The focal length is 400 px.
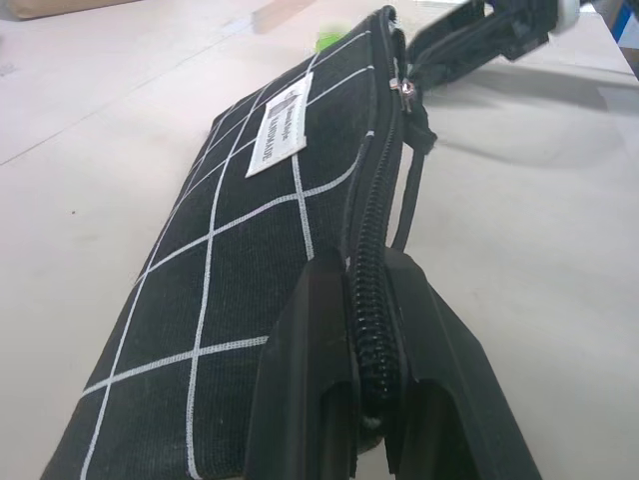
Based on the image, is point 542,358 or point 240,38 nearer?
point 542,358

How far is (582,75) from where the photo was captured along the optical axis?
327mm

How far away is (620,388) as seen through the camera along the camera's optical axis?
0.134 meters

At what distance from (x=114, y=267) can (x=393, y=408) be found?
165 millimetres

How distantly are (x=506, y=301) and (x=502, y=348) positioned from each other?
2.3 cm

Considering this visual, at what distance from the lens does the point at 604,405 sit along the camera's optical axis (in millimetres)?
130

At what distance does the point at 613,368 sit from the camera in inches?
5.46

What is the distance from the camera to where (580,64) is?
34.4 centimetres

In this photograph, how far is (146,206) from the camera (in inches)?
8.54

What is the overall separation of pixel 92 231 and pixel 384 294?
190 millimetres

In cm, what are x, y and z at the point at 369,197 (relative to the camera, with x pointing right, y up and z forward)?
(1.1, 1.0, 8.9)

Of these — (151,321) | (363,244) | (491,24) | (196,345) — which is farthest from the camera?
(491,24)

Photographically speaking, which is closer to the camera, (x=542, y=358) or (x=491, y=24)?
(x=542, y=358)

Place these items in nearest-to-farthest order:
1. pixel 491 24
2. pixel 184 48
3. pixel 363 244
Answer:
pixel 363 244
pixel 491 24
pixel 184 48

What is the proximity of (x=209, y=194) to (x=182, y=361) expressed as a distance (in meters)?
0.074

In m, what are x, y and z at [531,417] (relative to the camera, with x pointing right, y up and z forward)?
(0.068, -0.058, 0.126)

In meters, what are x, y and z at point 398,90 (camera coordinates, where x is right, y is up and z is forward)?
(0.023, 0.046, 0.120)

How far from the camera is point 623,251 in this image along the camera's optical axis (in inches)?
7.10

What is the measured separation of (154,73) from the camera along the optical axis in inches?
14.27

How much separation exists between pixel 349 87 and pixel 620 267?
0.144 metres

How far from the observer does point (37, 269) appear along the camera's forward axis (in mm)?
186

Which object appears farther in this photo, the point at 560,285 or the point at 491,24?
the point at 491,24

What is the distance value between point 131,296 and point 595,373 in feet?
0.581
